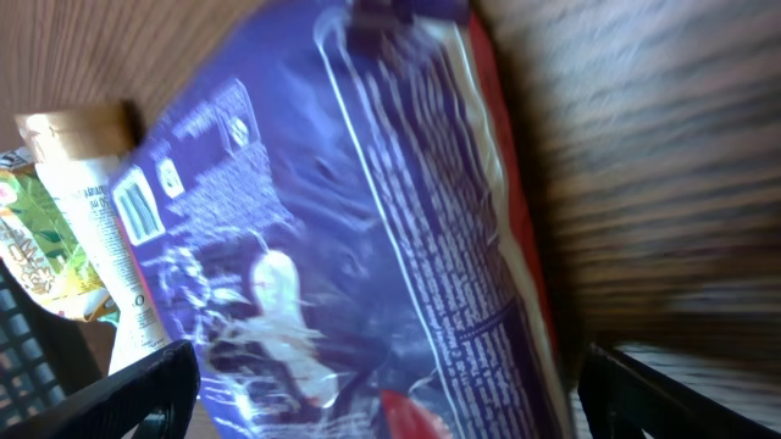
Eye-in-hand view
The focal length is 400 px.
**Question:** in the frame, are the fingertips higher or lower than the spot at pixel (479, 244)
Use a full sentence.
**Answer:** The fingertips are lower in the frame.

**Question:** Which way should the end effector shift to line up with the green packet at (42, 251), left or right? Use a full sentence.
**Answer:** With the gripper as reference, the green packet at (42, 251) sits to the left.

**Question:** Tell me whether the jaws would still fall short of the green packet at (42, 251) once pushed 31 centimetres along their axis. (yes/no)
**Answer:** No

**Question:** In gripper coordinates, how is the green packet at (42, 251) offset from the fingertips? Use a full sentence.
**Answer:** In the gripper's own frame, the offset from the fingertips to the green packet at (42, 251) is 25.4 centimetres left, 7.1 centimetres down and 17.7 centimetres forward.

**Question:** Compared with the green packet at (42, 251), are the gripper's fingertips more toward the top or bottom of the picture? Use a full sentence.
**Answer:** The gripper's fingertips are closer to the bottom edge than the green packet at (42, 251).

